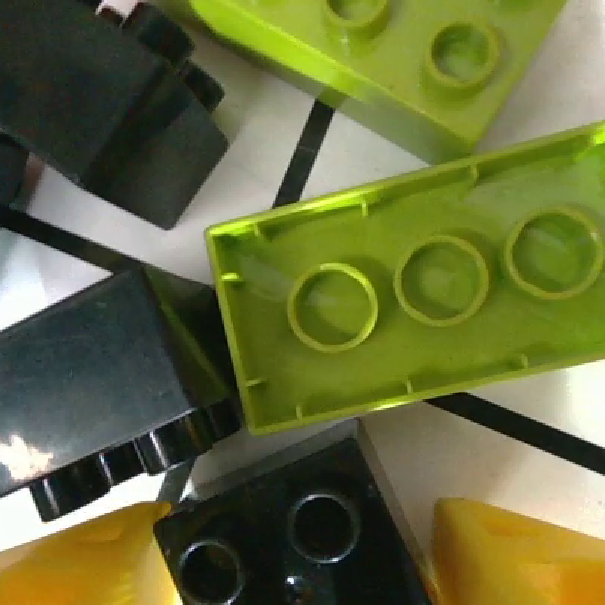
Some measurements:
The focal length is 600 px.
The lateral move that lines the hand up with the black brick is 1mm right.
